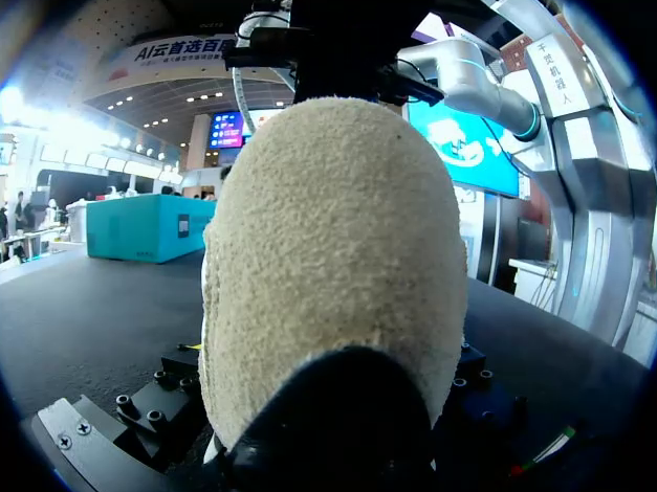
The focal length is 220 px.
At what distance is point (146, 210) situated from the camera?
328 millimetres

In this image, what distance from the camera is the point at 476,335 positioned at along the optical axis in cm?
17.0

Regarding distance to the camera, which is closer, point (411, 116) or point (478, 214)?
point (411, 116)

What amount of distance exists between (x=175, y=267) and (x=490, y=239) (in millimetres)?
2198

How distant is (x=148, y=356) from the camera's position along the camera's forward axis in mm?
105

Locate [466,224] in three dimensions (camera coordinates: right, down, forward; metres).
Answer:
(1.503, -0.241, 2.071)

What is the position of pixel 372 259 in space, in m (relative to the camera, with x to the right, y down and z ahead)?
(0.010, 0.003, 0.052)

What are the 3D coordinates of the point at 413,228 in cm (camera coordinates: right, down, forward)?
(2.2, -0.5, 5.5)

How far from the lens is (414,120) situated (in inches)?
53.89

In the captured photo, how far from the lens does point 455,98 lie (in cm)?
32.7

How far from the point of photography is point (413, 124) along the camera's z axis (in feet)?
4.498

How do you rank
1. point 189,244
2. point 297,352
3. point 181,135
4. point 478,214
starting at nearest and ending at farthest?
point 297,352 < point 189,244 < point 478,214 < point 181,135

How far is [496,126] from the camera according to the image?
4.064 feet

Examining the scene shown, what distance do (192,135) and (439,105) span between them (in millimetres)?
5767

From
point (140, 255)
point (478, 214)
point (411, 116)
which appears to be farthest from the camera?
point (478, 214)

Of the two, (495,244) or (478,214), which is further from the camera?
(478,214)

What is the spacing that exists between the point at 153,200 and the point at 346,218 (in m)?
0.450

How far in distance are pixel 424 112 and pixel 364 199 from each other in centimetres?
179.0

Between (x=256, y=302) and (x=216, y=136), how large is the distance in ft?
20.300

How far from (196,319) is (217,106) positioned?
20.992 feet

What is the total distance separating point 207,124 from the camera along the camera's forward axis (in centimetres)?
457.3

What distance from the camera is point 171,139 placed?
4435 mm

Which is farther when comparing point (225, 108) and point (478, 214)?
point (225, 108)
